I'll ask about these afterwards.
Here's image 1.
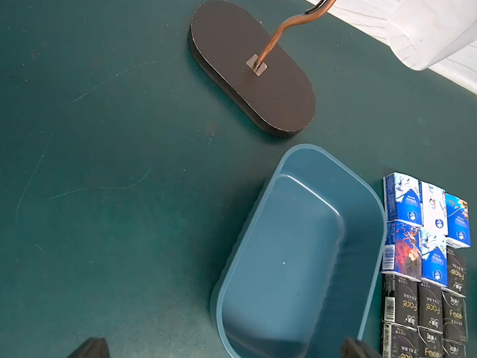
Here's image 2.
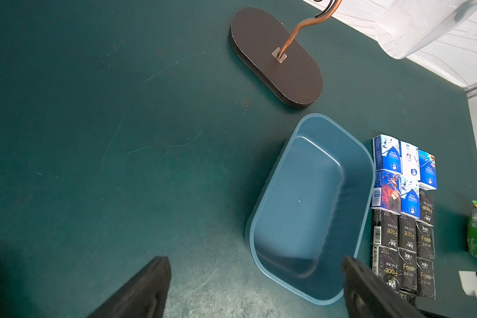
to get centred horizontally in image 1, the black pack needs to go left.
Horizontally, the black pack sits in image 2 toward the right.
